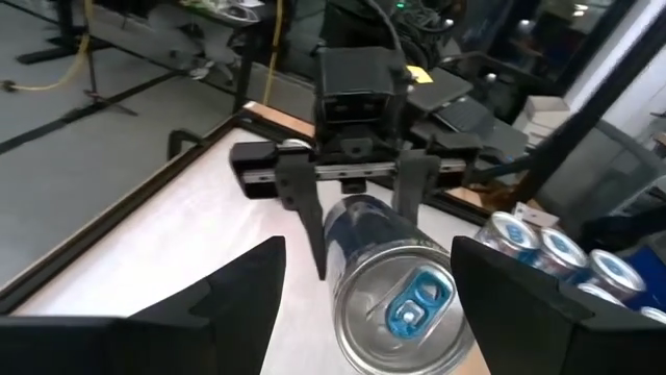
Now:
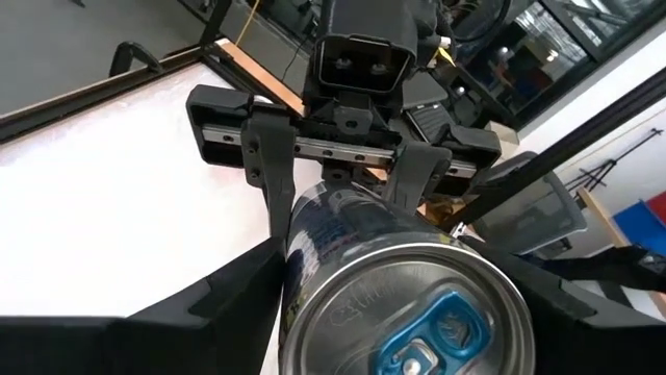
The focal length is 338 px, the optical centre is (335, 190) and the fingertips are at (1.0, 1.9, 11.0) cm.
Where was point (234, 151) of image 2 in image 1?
[269, 186]
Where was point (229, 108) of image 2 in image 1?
[261, 157]
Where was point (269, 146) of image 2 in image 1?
[296, 180]
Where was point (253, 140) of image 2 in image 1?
[284, 178]
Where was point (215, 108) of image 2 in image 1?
[251, 159]
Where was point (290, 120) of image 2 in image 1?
[309, 156]
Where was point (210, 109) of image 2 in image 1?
[247, 161]
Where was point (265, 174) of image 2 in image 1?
[297, 201]
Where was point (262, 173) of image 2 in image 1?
[295, 200]
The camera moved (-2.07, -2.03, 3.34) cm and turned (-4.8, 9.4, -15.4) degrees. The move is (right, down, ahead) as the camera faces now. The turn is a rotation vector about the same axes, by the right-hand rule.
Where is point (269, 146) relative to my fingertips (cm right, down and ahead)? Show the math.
In image 1: (296, 180)
Lens distortion: small
With the camera's turn undone = (296, 180) rotated by (4.8, -9.4, 15.4) degrees = (247, 133)
Parallax in x = 247 - 269 = -22 px
Pixels from centre = 247 - 335 = -88 px
Depth = (focal length * move right - pixels from centre * move ahead) / parallax = (338 * (-2.07) - (-88) * 3.34) / (-22) = (-699.66 - (-293.92)) / (-22) = -405.74 / (-22) = 18.4 cm
Right of the camera = (x - centre x) * depth / focal length = (269 - 335) * 18.4 / 338 = -3.6 cm
Down from the camera = (y - centre y) * depth / focal length = (146 - 190) * 18.4 / 338 = -2.4 cm
From the fingertips = (right, down, depth) - fingertips = (-3.6, -2.4, 18.4) - (1.0, 1.9, 11.0) = (-4.6, -4.3, 7.4) cm
Between the fingers? no
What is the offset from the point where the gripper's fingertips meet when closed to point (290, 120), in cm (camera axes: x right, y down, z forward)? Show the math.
In image 1: (309, 156)
Lens distortion: small
With the camera's turn undone = (309, 156) rotated by (4.8, -9.4, 15.4) degrees = (266, 113)
Parallax in x = 266 - 290 = -24 px
Pixels from centre = 266 - 335 = -69 px
Depth = (focal length * move right - pixels from centre * move ahead) / parallax = (338 * (-2.07) - (-69) * 3.34) / (-24) = (-699.66 - (-230.46)) / (-24) = -469.2 / (-24) = 19.6 cm
Right of the camera = (x - centre x) * depth / focal length = (290 - 335) * 19.6 / 338 = -2.6 cm
Down from the camera = (y - centre y) * depth / focal length = (120 - 190) * 19.6 / 338 = -4.1 cm
From the fingertips = (right, down, depth) - fingertips = (-2.6, -4.1, 19.6) - (1.0, 1.9, 11.0) = (-3.6, -6.0, 8.6) cm
Between the fingers? no
